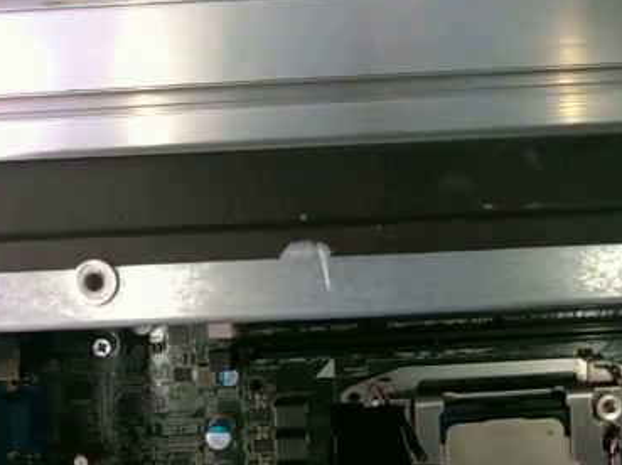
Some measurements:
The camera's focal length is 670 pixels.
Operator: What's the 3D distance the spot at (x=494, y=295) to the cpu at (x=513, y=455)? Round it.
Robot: around 6 inches
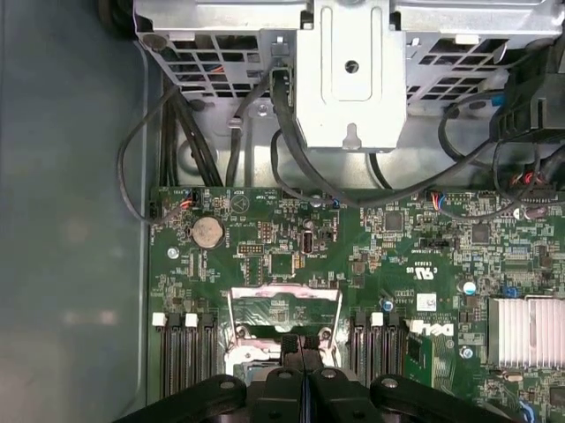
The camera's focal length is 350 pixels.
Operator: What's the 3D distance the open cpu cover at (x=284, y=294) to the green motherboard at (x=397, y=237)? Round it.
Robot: around 3 inches
